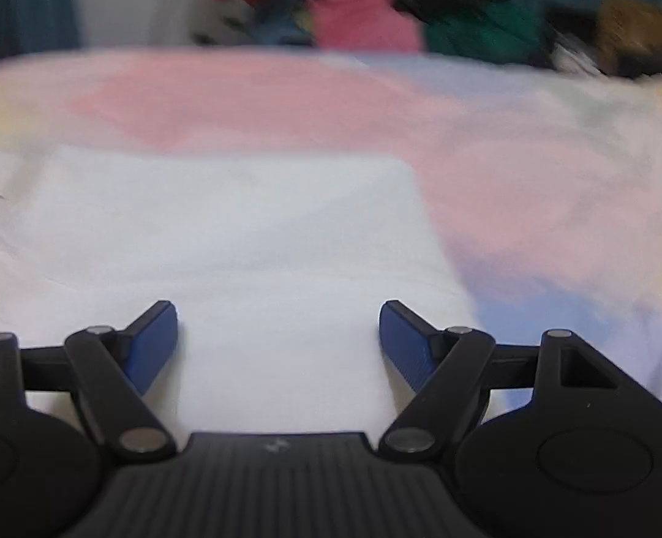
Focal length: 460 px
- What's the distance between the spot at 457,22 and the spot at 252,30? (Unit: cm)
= 64.0
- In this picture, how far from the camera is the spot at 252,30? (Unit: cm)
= 126.9
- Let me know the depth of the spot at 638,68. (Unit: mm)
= 811
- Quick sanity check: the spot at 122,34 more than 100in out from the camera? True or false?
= False.
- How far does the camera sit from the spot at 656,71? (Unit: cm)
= 78.7
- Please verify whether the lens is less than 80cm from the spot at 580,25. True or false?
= False.
